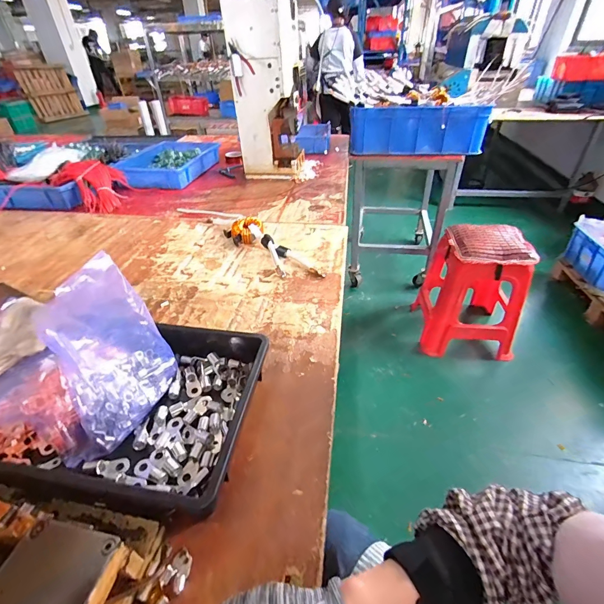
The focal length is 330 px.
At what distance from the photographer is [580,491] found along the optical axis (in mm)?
1035

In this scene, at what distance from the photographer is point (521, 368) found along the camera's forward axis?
1406 mm

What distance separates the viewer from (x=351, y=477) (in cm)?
107.3

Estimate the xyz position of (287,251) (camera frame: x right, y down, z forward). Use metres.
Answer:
(-0.035, -0.123, 0.799)

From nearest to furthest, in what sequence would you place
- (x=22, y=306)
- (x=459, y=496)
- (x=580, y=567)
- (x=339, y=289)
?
1. (x=580, y=567)
2. (x=459, y=496)
3. (x=22, y=306)
4. (x=339, y=289)

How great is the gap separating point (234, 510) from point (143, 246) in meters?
0.693

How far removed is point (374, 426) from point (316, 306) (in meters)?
0.762

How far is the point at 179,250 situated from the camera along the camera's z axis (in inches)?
32.78

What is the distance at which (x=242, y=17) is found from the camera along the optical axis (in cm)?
99.2

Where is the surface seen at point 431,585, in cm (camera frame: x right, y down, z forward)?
(11.7, 25.5, 29.7)

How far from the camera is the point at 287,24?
1024 mm

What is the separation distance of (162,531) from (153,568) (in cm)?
3.2

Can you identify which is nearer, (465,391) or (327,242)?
(327,242)

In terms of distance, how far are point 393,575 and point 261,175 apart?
1251 mm

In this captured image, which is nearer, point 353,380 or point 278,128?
point 278,128

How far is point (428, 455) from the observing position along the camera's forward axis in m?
1.183

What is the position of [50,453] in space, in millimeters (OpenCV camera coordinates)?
(-325, 195, 427)

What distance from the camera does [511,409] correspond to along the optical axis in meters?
1.247

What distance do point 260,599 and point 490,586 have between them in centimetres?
19.0

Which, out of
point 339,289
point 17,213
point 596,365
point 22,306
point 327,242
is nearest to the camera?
point 22,306

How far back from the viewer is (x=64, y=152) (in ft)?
3.967

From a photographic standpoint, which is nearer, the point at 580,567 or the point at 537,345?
the point at 580,567

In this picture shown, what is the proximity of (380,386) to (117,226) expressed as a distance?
108.8cm
